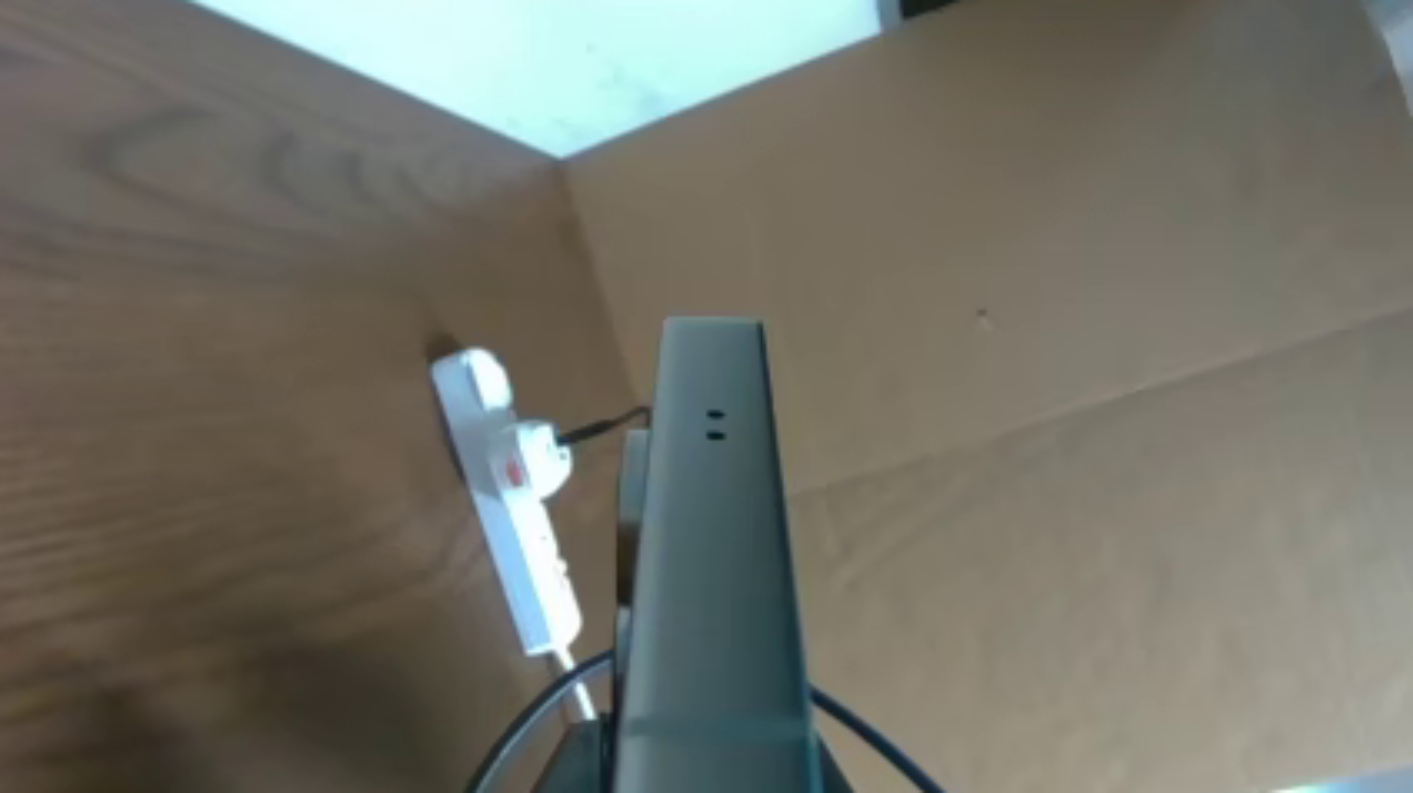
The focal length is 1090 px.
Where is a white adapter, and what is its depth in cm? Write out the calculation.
Pixel: (514, 461)
Endpoints: (479, 352), (573, 633)
Apparent span = sqrt((573 - 479)**2 + (633 - 352)**2) = 296 px
Physical span ~ 20.0 cm
Distance from the camera = focal length * physical span / apparent span = 1090 * 20.0 / 296 = 73.6 cm
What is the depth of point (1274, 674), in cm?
100.6
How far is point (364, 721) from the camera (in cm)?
53.0
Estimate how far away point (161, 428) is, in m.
0.46
